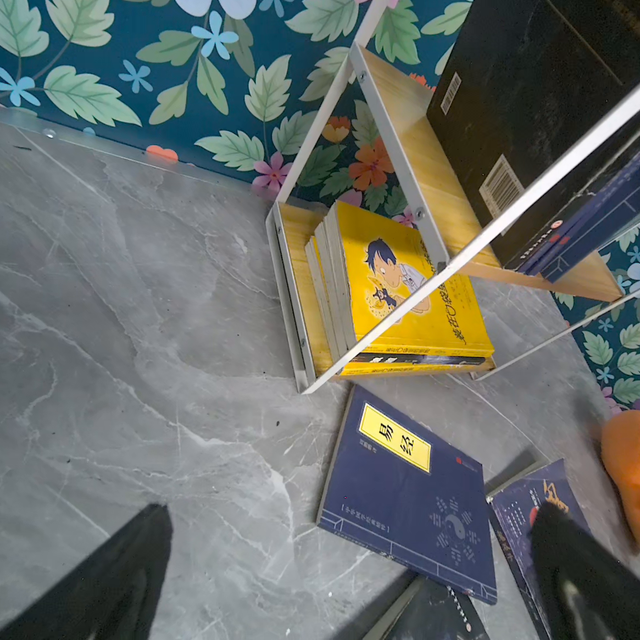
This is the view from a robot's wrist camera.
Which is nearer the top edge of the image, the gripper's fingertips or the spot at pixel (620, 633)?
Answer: The gripper's fingertips are nearer the top of the image than the spot at pixel (620, 633).
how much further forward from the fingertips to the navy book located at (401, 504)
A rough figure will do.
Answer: Estimated 0.18 metres.
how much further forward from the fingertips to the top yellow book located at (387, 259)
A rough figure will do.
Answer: Estimated 0.32 metres.
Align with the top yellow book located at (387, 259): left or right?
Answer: Easy: right.
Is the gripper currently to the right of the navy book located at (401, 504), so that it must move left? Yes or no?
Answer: No
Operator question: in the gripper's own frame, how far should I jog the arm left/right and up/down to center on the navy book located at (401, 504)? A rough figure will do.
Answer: Shift 0.05 metres right and 0.22 metres down.
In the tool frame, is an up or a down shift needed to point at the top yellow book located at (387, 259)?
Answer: You'd move down.
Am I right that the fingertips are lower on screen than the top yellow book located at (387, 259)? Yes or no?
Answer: Yes.
